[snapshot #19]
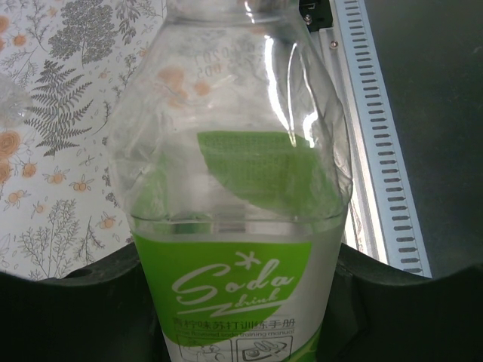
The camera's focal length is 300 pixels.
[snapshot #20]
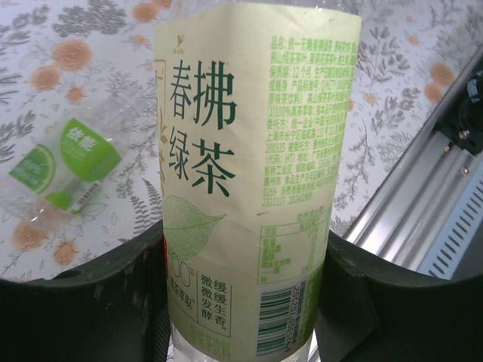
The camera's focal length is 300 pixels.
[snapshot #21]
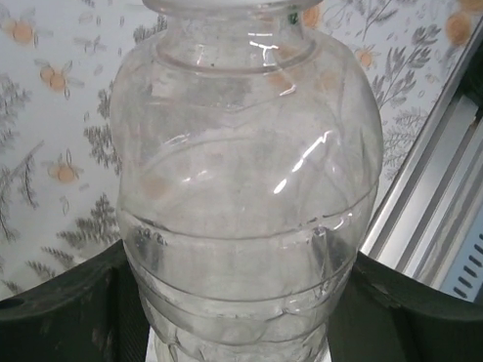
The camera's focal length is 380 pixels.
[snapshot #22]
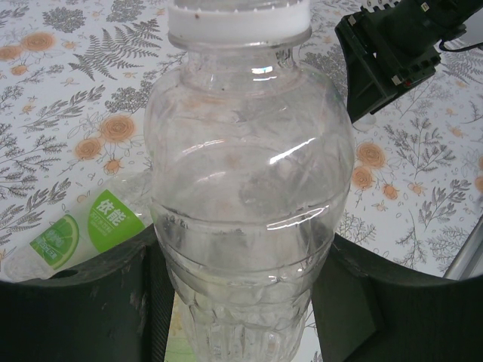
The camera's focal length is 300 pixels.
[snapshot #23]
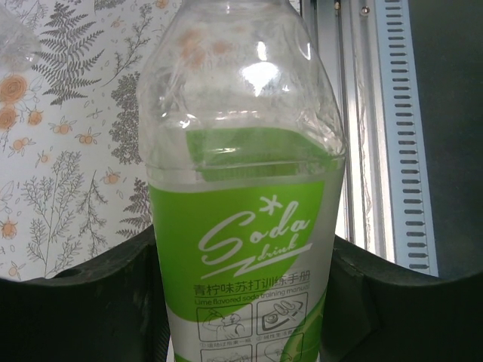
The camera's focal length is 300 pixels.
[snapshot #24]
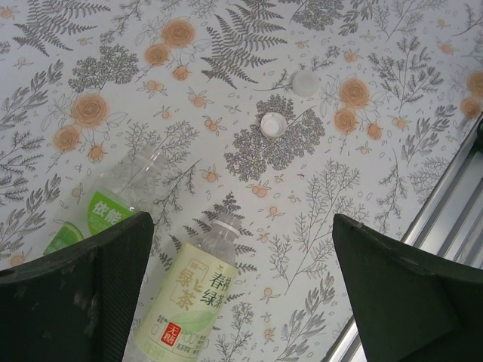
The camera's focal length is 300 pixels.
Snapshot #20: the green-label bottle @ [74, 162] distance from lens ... 26 centimeters
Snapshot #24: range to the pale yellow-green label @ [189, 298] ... 26 centimeters
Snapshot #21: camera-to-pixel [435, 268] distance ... 34 centimeters
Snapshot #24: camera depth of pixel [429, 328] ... 7 centimeters
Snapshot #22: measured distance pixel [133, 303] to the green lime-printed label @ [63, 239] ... 19 centimeters
